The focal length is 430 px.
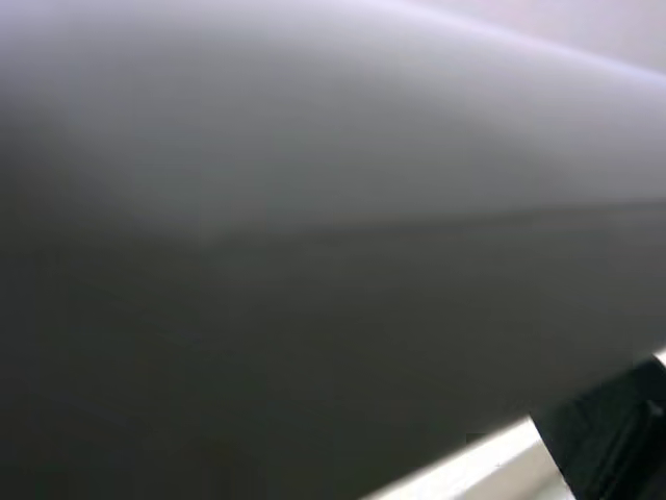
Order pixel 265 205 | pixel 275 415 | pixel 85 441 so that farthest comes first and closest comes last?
pixel 265 205 → pixel 275 415 → pixel 85 441

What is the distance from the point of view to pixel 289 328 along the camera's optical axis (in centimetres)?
13.0

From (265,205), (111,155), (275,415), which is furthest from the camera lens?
(265,205)

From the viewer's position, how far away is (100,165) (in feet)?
0.398

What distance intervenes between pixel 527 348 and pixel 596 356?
18 mm

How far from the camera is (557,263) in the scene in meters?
0.164

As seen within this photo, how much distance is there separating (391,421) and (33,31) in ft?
0.722

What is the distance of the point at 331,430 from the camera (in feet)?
0.343

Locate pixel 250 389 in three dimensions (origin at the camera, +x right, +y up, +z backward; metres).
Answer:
(-0.021, -0.034, -0.102)

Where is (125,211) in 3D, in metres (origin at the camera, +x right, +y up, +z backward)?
(-0.057, 0.009, -0.114)

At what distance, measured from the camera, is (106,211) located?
4.40 inches

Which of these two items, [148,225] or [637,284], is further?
[637,284]

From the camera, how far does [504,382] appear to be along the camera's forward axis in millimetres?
128

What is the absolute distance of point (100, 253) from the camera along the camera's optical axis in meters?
0.105

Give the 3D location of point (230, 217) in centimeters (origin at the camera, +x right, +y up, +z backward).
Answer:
(-3.6, 1.0, -14.3)

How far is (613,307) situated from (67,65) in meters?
0.233

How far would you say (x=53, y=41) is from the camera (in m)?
0.190

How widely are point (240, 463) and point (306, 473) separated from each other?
16 millimetres

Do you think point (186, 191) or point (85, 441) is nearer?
point (85, 441)

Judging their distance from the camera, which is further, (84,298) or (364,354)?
(364,354)

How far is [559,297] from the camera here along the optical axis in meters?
0.134

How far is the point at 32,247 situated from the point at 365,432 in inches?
3.63

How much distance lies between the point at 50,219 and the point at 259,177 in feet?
0.208
